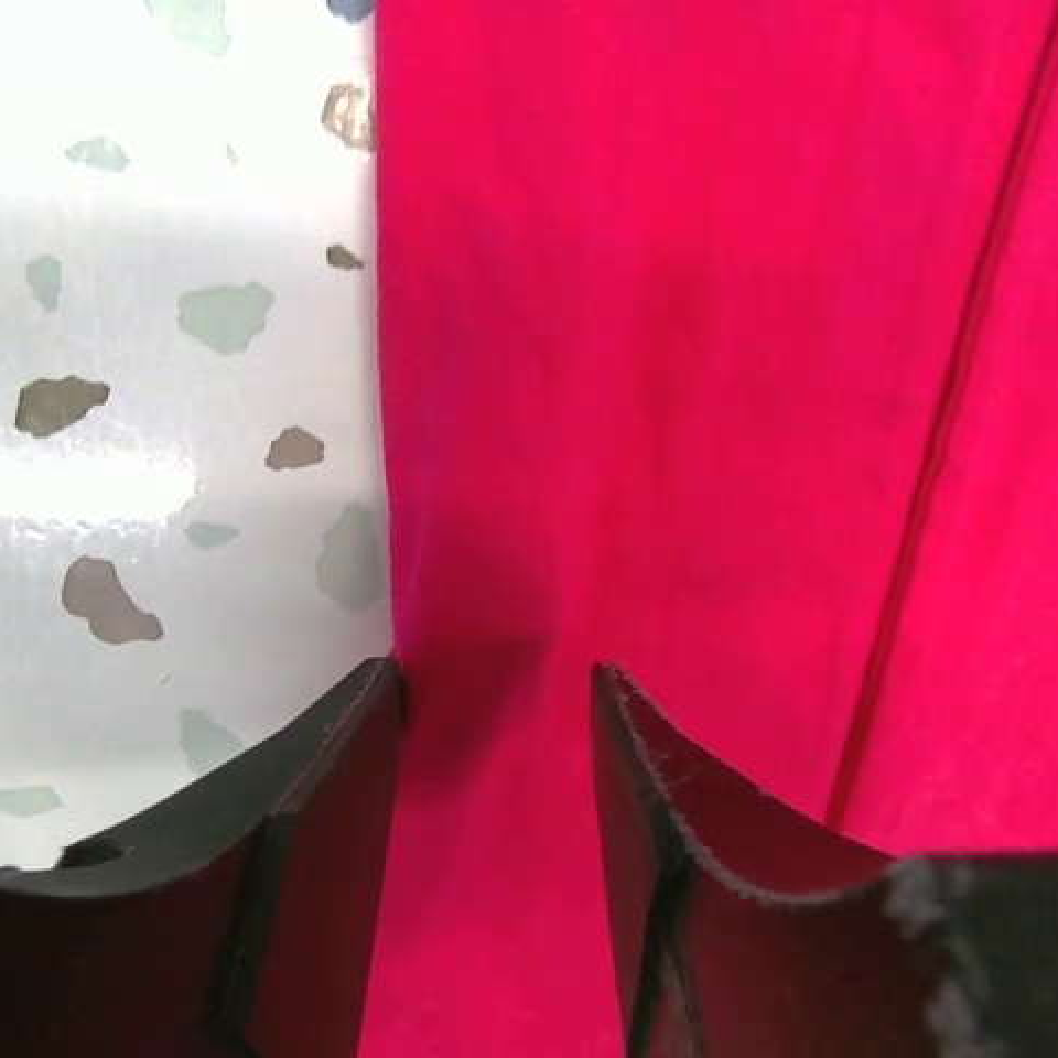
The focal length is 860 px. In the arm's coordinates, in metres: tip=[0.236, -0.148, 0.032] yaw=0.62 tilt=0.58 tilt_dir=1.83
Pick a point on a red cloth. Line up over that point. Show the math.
Red cloth: pixel (704, 329)
Spot straight below the gripper: (476, 635)
Offset right in the picture ≈ 0.043 m
Offset up in the picture ≈ 0.057 m
Picture right, in the arm's axes = (cos(yaw), sin(yaw)) = (cos(0.62), sin(0.62)) = (0.814, 0.581)
Picture up, in the arm's axes = (-sin(yaw), cos(yaw)) = (-0.581, 0.814)
Move = offset right * picture right + offset up * picture up = 0.043 * (0.814, 0.581) + 0.057 * (-0.581, 0.814) = (0.002, 0.071) m
Goal = tip + move = (0.236, -0.148) + (0.002, 0.071) = (0.238, -0.077) m
Length of the move = sqrt(0.002^2 + 0.071^2) = 0.071 m
Already lined up (within 0.02 m)? 0.071 >= 0.02, so no
